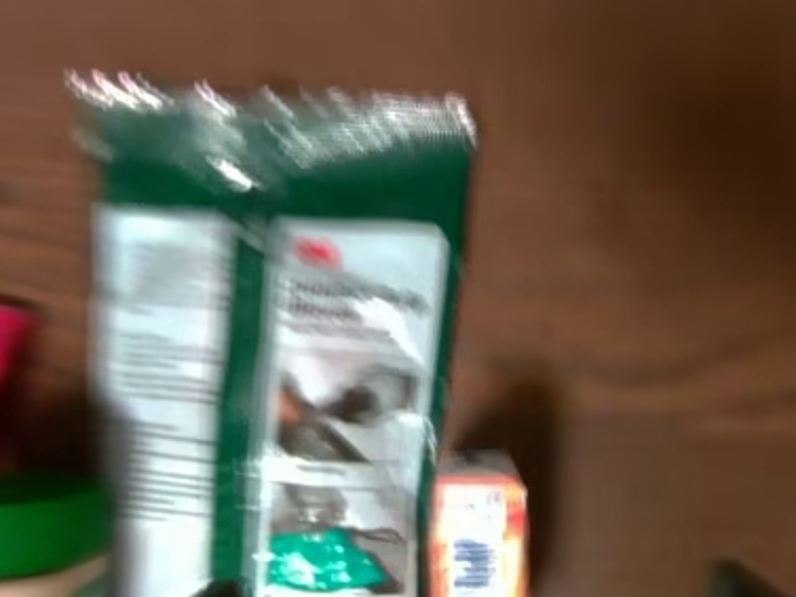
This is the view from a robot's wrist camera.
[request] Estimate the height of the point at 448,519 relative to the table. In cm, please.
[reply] 5.3
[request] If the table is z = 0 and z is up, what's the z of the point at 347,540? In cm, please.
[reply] 1.8
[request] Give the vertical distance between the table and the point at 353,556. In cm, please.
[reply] 1.7
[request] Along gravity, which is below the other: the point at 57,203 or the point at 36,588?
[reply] point at 57,203
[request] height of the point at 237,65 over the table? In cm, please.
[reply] 0.0
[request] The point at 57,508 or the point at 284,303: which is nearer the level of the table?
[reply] point at 284,303
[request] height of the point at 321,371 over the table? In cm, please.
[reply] 1.8
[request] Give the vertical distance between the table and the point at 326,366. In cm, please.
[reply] 1.8
